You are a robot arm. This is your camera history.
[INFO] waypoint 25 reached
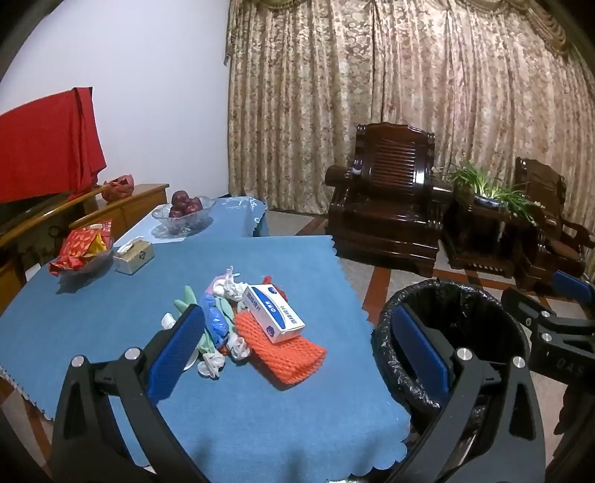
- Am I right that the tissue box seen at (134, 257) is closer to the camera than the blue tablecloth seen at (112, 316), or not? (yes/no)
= no
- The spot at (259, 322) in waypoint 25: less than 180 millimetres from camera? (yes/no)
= no
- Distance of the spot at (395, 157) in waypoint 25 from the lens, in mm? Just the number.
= 1740
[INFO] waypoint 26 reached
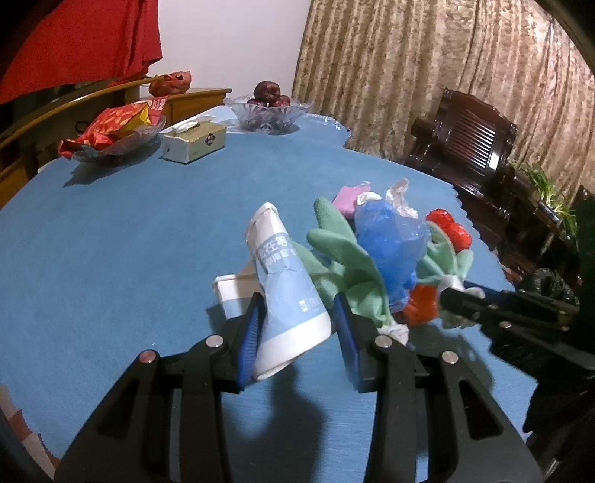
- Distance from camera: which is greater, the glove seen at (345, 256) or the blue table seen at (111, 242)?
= blue table
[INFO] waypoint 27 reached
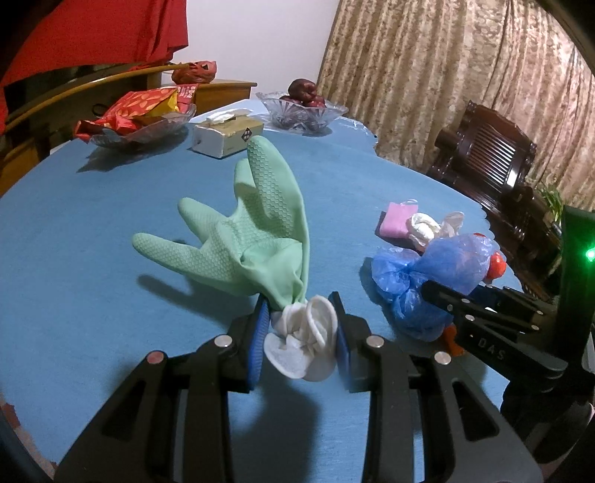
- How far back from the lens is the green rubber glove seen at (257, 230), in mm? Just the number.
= 130
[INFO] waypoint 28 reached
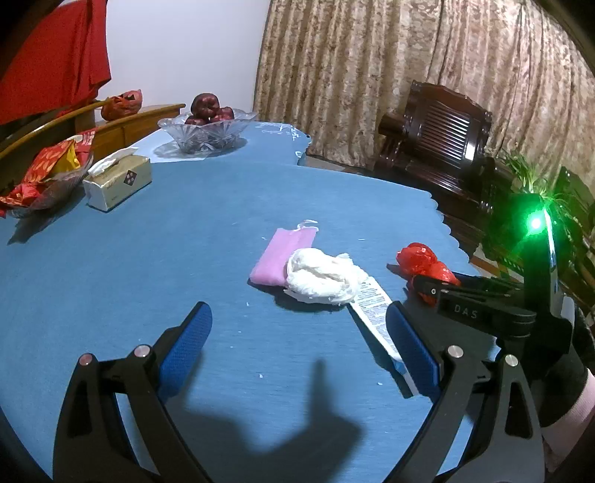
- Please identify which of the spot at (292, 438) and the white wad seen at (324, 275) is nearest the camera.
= spot at (292, 438)
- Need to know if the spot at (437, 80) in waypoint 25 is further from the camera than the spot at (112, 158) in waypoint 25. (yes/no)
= yes
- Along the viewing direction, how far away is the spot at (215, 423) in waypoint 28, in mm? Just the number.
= 112
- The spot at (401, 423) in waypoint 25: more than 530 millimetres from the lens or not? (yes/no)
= no
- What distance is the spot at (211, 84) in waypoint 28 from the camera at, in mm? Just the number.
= 1524
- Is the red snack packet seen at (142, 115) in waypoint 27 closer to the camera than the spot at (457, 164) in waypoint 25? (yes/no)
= yes
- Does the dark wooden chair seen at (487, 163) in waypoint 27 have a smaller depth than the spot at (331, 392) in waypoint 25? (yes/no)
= no
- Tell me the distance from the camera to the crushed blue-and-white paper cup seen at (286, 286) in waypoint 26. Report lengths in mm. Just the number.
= 98
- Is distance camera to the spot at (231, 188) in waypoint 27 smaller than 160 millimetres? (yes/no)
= no
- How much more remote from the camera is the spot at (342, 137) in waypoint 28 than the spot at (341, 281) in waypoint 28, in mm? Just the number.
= 1798
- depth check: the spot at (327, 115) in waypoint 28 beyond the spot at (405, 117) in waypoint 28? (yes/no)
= yes
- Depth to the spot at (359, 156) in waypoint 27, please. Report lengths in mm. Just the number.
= 482
